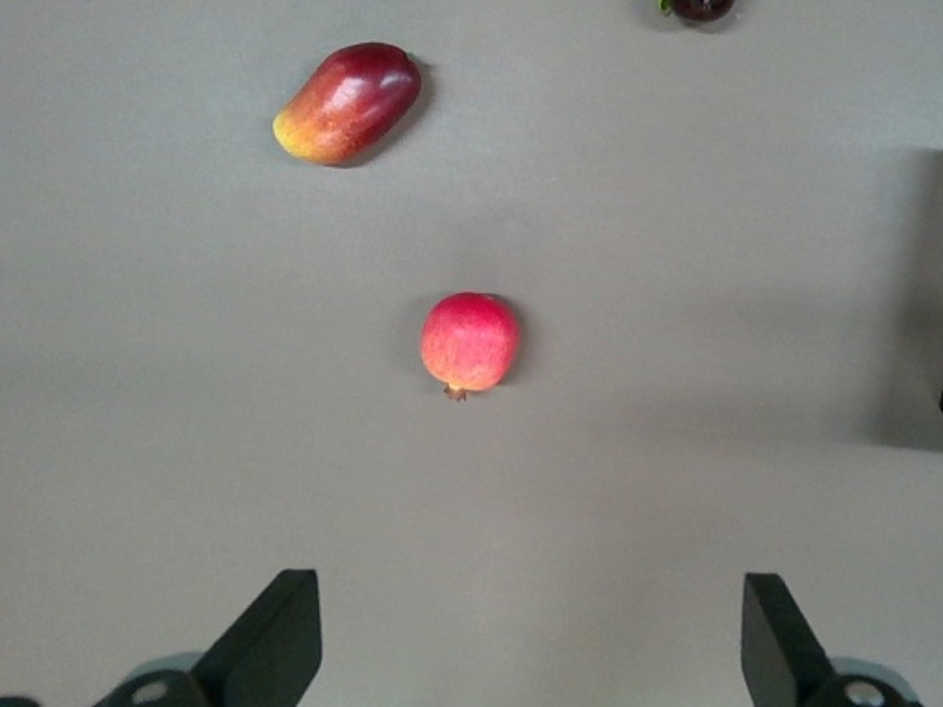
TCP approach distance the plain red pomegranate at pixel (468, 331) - 39.4 centimetres
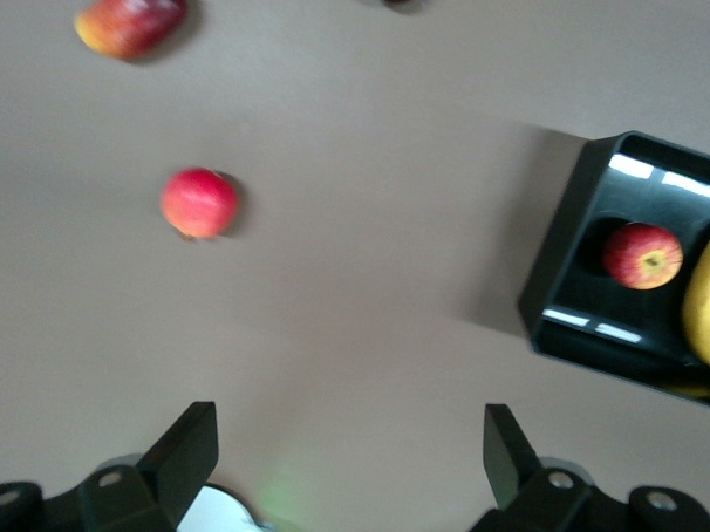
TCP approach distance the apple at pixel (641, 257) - 32.4 centimetres
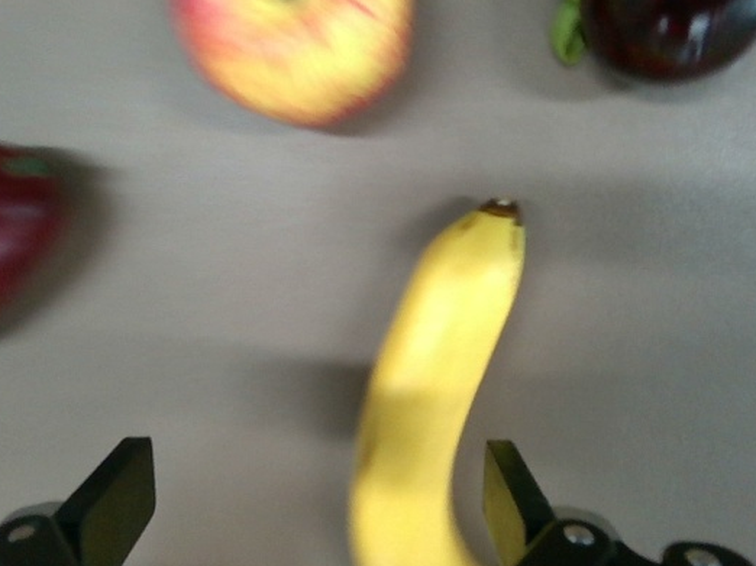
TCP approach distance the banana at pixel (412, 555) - 3.6 centimetres
